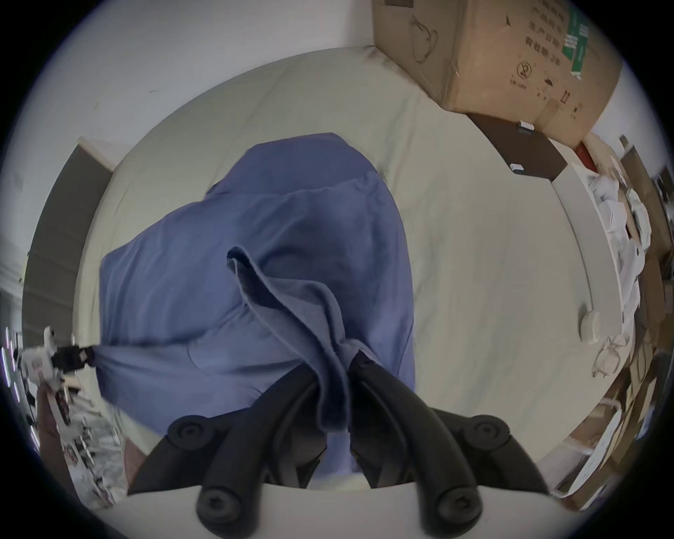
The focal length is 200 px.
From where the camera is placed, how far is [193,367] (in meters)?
0.18

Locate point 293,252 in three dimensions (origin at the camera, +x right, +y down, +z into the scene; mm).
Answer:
(-44, -17, 197)

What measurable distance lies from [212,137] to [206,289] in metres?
0.34

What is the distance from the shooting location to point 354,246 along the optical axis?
7.58 inches

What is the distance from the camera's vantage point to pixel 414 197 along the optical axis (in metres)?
0.21

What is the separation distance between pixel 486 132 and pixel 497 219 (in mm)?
198

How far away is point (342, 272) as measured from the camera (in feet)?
0.60

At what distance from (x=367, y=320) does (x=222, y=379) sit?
173mm

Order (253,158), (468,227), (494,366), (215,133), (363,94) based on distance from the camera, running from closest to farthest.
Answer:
(494,366), (468,227), (253,158), (363,94), (215,133)

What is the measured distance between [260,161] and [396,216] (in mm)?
204

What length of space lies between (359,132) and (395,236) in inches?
7.11

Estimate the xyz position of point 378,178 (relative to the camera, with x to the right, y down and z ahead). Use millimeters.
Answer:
(48, -105, 211)

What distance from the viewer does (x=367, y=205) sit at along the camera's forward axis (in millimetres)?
206

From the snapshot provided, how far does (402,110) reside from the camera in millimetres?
256

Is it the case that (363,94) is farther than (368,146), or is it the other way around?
(363,94)

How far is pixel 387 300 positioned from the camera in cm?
17.3

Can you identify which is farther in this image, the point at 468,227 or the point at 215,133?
the point at 215,133

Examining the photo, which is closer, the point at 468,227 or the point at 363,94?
the point at 468,227

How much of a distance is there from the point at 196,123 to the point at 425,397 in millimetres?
761

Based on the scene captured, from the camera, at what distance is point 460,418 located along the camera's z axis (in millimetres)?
49

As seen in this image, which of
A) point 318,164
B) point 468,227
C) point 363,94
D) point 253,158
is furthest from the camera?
point 363,94

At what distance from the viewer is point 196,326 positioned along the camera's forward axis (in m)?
0.20

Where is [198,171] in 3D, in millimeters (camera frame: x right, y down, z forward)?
(-258, -182, 283)
